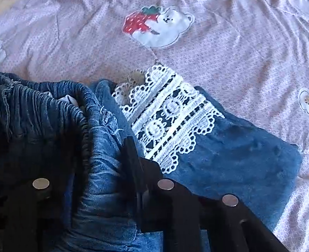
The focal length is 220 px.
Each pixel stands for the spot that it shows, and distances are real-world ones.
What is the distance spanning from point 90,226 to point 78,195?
0.017 metres

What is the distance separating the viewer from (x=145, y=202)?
0.079 meters

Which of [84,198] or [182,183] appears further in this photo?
[182,183]

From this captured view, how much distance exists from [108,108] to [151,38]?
0.158 meters

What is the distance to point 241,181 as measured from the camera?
0.144 meters

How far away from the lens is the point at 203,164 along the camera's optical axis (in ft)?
0.501

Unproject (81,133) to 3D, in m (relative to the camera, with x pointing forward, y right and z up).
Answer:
(0.110, -0.038, -0.004)

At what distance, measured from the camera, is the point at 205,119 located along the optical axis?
159 millimetres

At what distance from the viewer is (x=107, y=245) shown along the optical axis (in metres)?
0.097

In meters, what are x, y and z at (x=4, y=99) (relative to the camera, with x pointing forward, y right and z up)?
(0.108, -0.090, 0.013)

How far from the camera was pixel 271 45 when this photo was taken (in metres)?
0.237

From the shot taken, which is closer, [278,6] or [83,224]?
[83,224]

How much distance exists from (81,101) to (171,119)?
0.066 metres

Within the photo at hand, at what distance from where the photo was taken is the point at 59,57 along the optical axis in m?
0.249

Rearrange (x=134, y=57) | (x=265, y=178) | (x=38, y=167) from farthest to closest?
1. (x=134, y=57)
2. (x=265, y=178)
3. (x=38, y=167)

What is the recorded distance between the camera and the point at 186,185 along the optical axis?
14.8cm

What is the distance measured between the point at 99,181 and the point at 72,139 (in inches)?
1.24

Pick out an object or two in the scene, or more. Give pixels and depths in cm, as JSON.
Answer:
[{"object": "gathered elastic waistband", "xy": [48, 104], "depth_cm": 11.0}]
